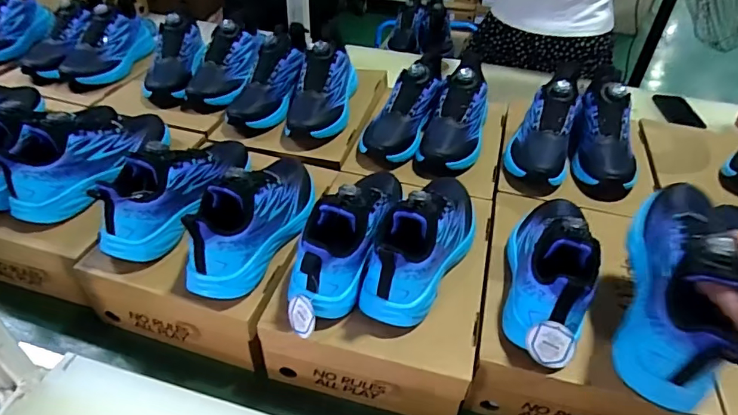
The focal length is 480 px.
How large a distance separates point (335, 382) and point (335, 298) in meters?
0.124

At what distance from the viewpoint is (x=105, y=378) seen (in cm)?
56.2

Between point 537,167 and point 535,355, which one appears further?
point 537,167

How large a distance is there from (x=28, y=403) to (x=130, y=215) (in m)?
0.237

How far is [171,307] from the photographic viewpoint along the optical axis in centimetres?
60.8

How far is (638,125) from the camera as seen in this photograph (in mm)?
906

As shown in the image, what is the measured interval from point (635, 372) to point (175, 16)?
37.76 inches

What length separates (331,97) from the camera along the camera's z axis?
83.9cm

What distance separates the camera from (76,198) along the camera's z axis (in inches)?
26.76

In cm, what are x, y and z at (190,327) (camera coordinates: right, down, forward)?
(-23.2, 15.5, 61.8)

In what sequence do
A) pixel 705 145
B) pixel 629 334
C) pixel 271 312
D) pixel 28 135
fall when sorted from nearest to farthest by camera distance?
pixel 629 334 → pixel 271 312 → pixel 28 135 → pixel 705 145

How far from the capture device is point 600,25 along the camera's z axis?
114.0cm

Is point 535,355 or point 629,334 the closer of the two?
point 629,334

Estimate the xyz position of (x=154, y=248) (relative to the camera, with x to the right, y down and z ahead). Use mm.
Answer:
(-278, 53, 618)

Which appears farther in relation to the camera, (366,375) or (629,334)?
(366,375)

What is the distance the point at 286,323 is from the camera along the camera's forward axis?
0.557 meters

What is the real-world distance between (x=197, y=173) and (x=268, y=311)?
225mm

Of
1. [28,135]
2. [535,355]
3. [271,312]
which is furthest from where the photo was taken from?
[28,135]

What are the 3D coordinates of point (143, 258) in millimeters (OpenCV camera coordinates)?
(-289, 65, 611)

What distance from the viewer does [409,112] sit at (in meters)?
0.801

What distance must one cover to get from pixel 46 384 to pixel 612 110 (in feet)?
2.930

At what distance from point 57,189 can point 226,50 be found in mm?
433

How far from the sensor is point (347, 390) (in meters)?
0.596
